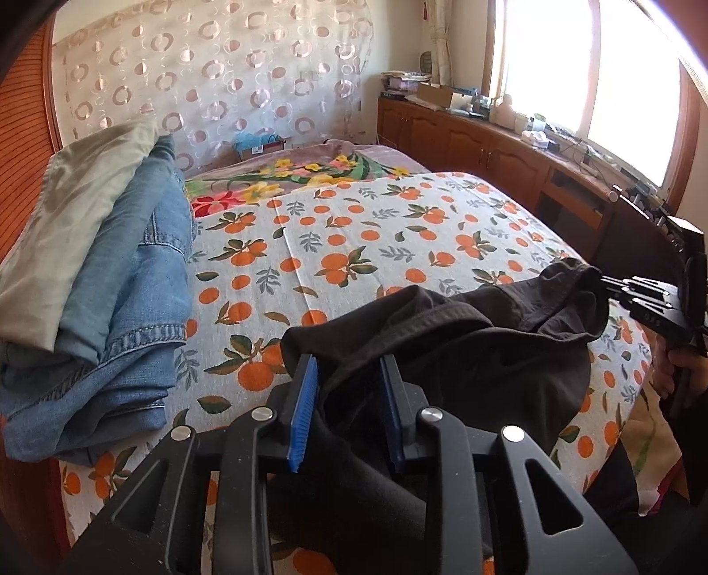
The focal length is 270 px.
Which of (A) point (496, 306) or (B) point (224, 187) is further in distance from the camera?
(B) point (224, 187)

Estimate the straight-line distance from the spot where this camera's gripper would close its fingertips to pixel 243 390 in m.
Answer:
0.081

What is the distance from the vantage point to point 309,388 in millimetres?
97

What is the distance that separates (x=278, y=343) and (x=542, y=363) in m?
0.183

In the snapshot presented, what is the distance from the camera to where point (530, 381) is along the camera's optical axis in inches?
5.51

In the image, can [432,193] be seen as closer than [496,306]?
No

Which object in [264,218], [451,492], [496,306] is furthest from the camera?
[264,218]

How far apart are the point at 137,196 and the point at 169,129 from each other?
1.749 metres

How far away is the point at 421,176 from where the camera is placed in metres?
0.402

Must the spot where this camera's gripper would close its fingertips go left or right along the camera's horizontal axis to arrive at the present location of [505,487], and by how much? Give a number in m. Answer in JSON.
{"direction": "right", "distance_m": 0.040}

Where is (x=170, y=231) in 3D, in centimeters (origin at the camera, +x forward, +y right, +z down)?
(15.8, -12.2, -4.8)

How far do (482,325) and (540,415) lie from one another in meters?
0.072

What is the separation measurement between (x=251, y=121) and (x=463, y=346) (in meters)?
1.920

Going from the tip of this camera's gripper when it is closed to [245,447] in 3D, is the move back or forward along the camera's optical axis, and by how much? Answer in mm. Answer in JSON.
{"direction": "back", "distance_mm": 69}

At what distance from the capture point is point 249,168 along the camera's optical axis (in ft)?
3.351

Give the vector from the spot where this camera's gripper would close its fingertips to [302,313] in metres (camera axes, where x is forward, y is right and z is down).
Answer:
(0.080, -0.034, -0.025)

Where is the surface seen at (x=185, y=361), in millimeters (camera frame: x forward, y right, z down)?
(177, -120, 45)

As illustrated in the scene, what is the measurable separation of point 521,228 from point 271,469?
1.299 ft

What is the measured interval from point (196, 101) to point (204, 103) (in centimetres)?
5.5

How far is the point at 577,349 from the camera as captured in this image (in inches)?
5.58

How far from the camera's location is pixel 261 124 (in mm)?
1511

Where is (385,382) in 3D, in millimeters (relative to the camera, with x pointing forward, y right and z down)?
(94, 14, 29)

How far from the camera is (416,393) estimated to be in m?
0.087

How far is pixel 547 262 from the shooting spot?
271 millimetres

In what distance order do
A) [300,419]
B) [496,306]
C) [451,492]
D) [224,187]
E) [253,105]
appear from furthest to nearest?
[253,105]
[224,187]
[496,306]
[300,419]
[451,492]

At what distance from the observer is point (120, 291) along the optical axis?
0.112m

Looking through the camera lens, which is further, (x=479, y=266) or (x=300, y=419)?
(x=479, y=266)
